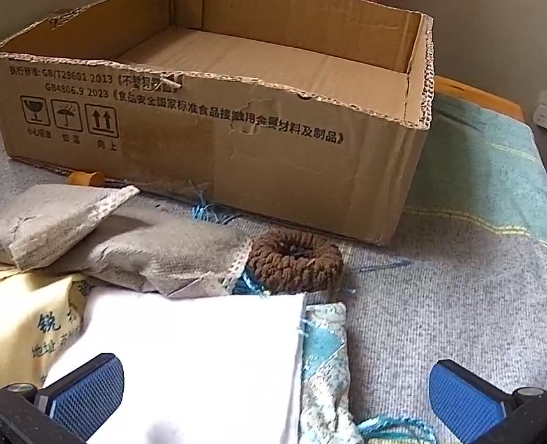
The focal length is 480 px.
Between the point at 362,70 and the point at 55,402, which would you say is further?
the point at 362,70

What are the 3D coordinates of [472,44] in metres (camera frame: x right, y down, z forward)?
(0.517, -0.472, 1.107)

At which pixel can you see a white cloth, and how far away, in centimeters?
[205, 388], 16.4 centimeters

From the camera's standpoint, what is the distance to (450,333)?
216 mm

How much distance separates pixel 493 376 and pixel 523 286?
2.56 inches

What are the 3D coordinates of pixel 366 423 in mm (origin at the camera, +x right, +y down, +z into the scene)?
(37, 78, 172)

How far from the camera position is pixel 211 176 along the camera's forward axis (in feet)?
0.811

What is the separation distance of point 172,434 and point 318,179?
0.136m

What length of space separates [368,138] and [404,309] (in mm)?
86

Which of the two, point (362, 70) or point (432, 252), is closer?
point (432, 252)

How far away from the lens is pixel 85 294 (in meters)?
0.200

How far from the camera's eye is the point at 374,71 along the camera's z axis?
0.411 metres

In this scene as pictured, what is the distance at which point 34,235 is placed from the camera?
18.5 centimetres

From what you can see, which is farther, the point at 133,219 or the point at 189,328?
the point at 133,219

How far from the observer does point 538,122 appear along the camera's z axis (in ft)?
3.762

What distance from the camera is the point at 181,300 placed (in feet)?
0.661

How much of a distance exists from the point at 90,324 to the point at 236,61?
27.2 centimetres

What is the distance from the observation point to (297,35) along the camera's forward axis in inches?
16.79
